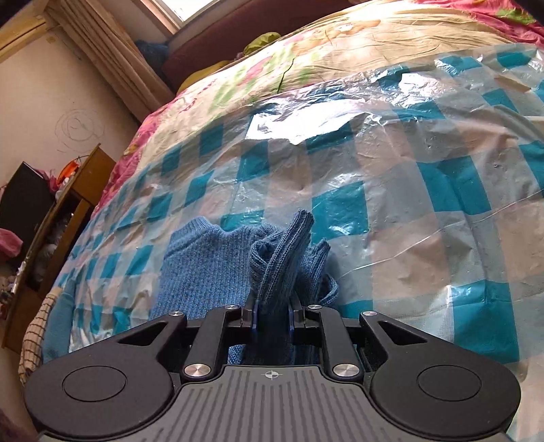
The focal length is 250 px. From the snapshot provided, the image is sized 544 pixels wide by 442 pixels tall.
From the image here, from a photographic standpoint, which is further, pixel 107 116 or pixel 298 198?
pixel 107 116

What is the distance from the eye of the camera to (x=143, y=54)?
165.7cm

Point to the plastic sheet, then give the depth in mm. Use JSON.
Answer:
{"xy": [408, 190], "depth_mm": 182}

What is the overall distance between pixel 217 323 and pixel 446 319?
0.434 feet

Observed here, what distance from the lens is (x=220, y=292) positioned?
0.177 metres

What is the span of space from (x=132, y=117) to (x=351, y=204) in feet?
8.668

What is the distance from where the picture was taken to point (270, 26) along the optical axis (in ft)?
4.575

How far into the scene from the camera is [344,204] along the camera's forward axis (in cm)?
21.8

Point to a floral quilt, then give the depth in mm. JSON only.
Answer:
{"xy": [340, 44], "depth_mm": 459}

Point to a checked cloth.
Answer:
(33,333)

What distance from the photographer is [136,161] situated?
2.552 ft

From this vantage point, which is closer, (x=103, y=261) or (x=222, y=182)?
(x=222, y=182)

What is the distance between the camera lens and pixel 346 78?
34.0 cm

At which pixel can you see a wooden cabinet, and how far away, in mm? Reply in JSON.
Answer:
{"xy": [68, 210], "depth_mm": 1164}

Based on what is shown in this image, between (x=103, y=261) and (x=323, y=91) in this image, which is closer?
(x=323, y=91)

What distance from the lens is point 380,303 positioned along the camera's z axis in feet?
0.509

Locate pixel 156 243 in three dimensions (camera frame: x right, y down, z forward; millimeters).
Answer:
(-188, 15, 380)

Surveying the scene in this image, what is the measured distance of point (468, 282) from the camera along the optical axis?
4.90 inches

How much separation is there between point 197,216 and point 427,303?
29.8cm

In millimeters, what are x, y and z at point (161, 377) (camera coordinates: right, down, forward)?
(-27, 35, 51)

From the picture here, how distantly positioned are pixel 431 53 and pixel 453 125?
0.222m

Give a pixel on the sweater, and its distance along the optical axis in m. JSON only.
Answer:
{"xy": [204, 265], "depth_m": 0.219}
